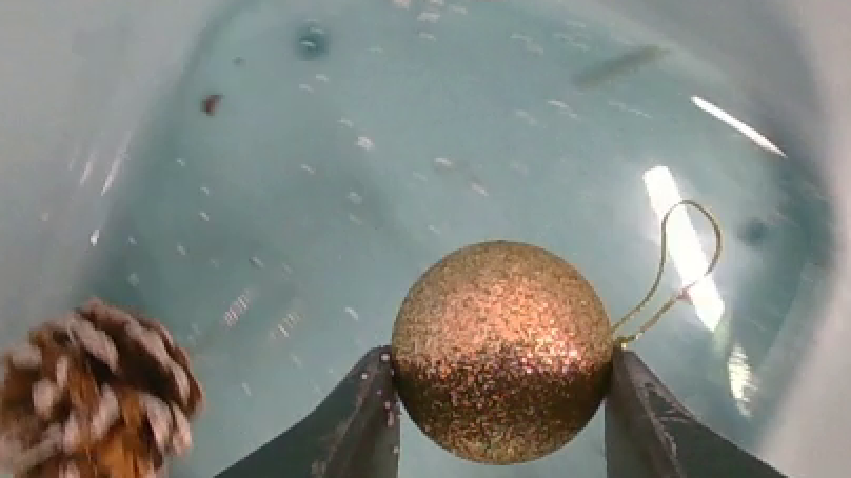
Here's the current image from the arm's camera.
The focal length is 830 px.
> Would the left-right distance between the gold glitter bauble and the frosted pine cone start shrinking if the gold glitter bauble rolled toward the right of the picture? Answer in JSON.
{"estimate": "no"}
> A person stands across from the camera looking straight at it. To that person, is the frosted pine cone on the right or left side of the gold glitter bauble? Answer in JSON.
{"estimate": "right"}
